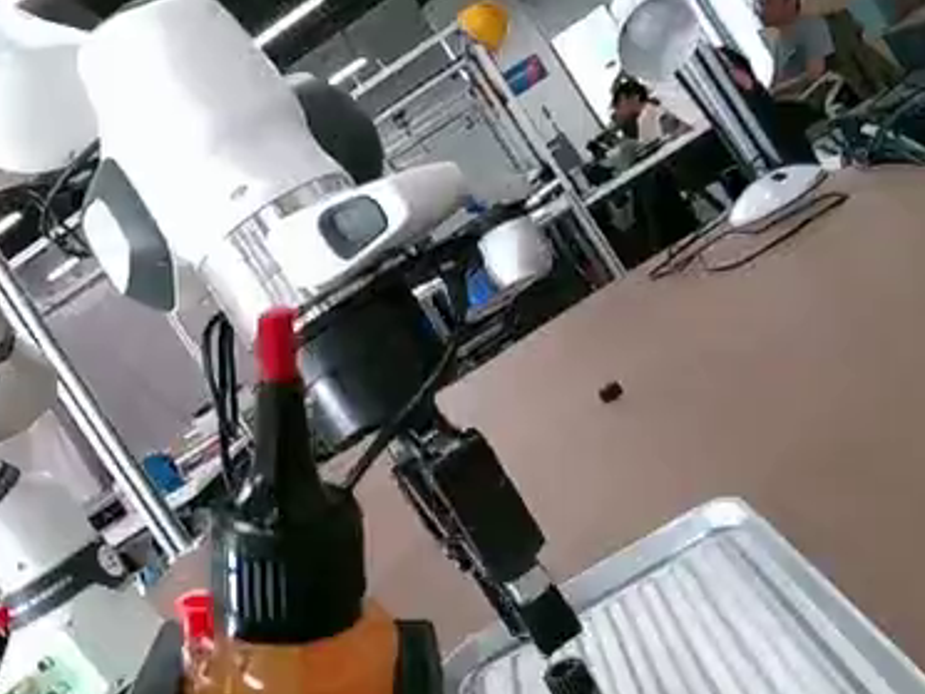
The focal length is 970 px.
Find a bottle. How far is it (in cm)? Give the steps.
Location: (294, 672)
Edges: (215, 613), (384, 613)
Size in pixels = 384 - 215 = 169 px
Physical size ≈ 2.3 cm
Distance from the camera = focal length * physical size / size in pixels = 970 * 2.3 / 169 = 13.2 cm
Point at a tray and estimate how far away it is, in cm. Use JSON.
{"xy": [737, 667], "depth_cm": 40.2}
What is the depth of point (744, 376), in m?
0.750
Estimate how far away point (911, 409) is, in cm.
53.1
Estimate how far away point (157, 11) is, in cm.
53.9
